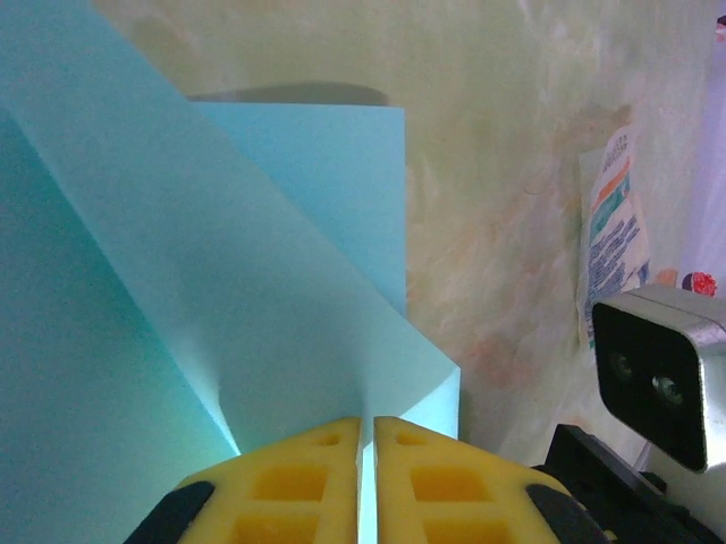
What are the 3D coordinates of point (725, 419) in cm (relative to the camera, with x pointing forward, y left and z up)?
(11.4, -9.3, -3.8)

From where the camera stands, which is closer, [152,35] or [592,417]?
[152,35]

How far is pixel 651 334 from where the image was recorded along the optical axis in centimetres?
12.5

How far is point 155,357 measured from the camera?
0.07 meters

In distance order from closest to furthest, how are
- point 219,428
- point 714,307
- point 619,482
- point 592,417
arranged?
1. point 219,428
2. point 714,307
3. point 619,482
4. point 592,417

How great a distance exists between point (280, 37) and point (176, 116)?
0.03 metres

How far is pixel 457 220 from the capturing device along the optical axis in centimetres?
13.7

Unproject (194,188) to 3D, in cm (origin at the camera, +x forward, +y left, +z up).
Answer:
(6.5, 2.5, 1.2)

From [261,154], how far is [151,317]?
3.3 cm

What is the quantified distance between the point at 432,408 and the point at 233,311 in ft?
0.18

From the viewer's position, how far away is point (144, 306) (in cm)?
6.8

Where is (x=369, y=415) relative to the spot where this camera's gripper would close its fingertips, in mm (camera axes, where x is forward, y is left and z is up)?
(-5, 0, 1)

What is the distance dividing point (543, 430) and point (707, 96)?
47.0 cm

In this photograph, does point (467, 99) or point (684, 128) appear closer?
point (467, 99)

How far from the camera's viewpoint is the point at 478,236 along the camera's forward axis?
5.79 inches

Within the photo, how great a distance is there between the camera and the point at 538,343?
0.20 metres

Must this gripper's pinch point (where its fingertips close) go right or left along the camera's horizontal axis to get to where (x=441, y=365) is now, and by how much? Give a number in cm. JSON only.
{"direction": "right", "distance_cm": 1.7}

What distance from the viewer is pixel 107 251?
6.4 cm

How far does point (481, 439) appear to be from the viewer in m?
0.17

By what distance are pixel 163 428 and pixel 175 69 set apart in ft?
0.19

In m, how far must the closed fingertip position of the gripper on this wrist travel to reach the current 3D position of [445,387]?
0.02

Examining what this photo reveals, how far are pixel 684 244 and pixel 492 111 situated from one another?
19.81 inches

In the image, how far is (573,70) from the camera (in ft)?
0.62

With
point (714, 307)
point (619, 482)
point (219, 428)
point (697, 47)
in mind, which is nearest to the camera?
point (219, 428)

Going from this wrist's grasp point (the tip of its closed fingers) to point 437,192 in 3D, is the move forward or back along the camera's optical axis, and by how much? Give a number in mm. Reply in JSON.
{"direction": "forward", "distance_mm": 31}

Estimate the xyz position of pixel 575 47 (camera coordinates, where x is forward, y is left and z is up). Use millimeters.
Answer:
(188, -90, 96)

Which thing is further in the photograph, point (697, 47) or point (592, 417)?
point (697, 47)
